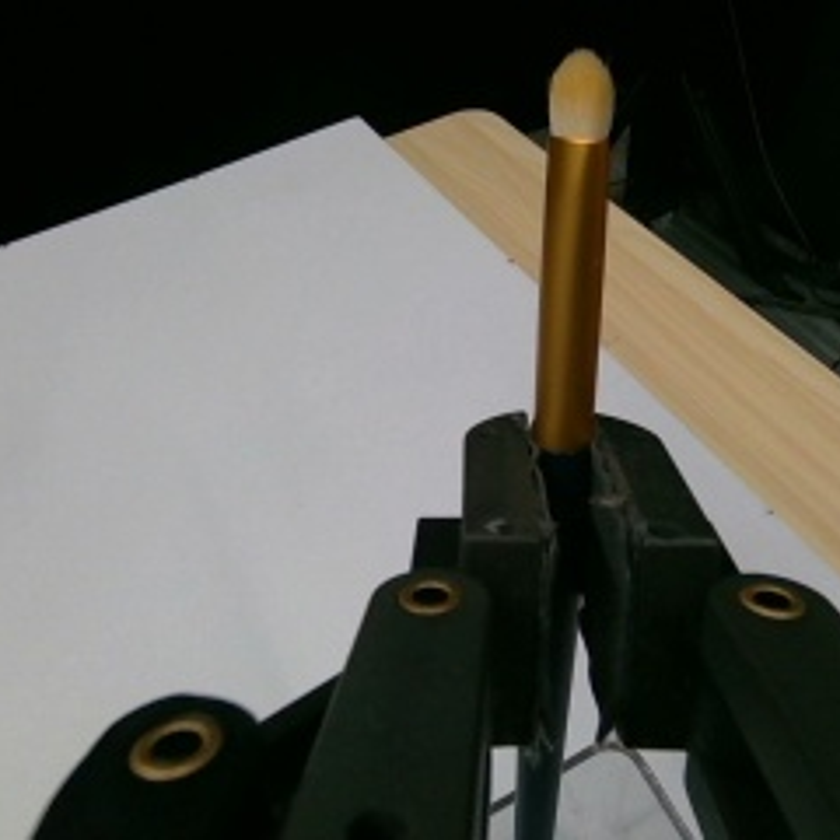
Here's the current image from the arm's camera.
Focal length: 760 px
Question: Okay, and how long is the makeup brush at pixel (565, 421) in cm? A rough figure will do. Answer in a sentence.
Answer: The true length of the makeup brush at pixel (565, 421), not its pixel size, is 5 centimeters.

